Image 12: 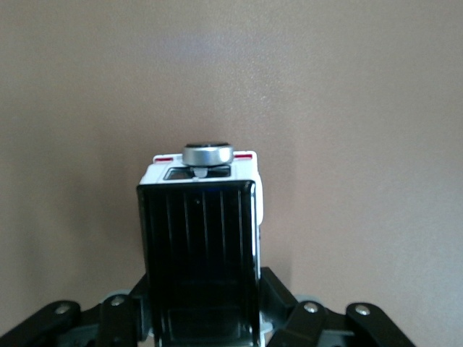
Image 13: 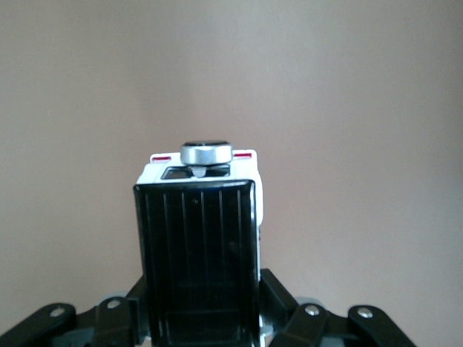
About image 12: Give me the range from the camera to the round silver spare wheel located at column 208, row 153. 11.2 centimeters.
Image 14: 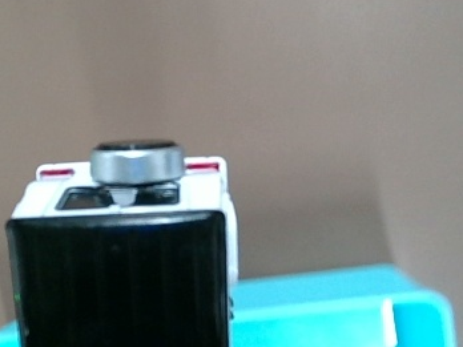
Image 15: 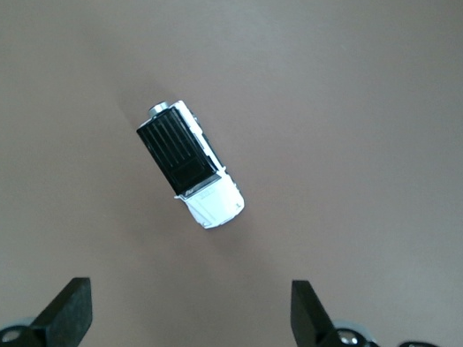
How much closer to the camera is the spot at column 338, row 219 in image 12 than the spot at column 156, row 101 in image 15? 17.4 centimeters.
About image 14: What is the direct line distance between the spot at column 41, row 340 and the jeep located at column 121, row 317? 1.8 centimeters.
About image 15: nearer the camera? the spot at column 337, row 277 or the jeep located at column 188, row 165 The jeep located at column 188, row 165.
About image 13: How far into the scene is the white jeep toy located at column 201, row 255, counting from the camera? 10.7 centimeters.
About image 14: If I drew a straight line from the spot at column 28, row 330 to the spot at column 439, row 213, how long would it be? 36.2 centimeters.
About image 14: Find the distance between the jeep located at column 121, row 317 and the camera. 10.3 centimeters.
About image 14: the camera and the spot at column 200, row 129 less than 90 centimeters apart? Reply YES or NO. YES.
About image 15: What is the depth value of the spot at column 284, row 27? 33.7 centimeters.
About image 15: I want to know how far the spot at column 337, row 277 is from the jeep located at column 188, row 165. 20.5 centimeters.
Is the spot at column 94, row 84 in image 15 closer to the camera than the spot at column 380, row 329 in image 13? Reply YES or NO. NO.
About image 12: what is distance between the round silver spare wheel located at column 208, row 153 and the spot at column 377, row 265 14.1 centimeters.
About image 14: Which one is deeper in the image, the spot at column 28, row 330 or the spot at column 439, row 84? The spot at column 439, row 84.
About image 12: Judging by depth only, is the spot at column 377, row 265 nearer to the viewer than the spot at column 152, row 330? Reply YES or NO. NO.
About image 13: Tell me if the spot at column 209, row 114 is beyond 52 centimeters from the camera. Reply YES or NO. NO.
